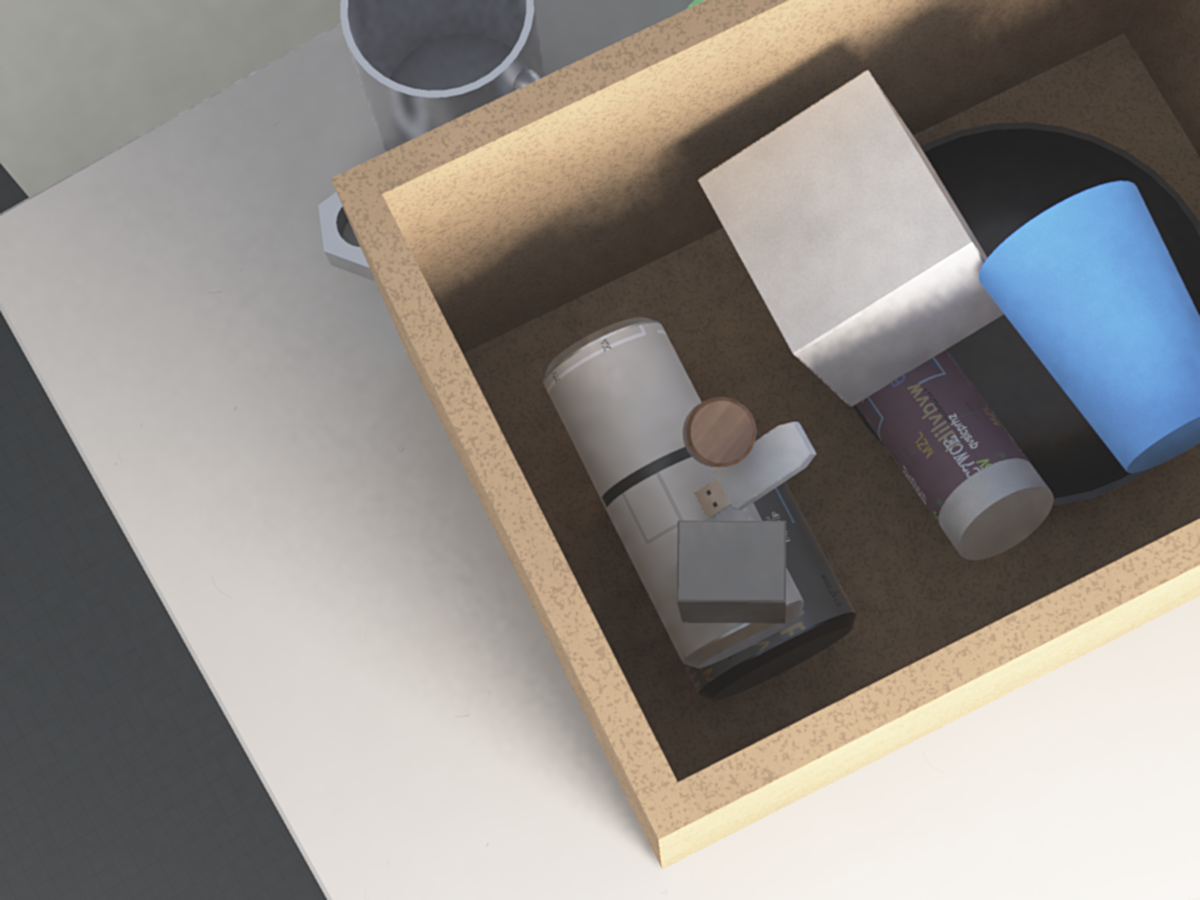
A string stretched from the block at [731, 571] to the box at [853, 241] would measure 13.6 centimeters.
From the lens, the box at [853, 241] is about 80.3 centimeters away.
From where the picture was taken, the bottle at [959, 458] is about 83.6 centimeters away.
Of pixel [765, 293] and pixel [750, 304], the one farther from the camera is pixel [750, 304].
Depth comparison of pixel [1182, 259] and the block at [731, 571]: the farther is pixel [1182, 259].
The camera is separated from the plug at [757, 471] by 80.4 centimeters.
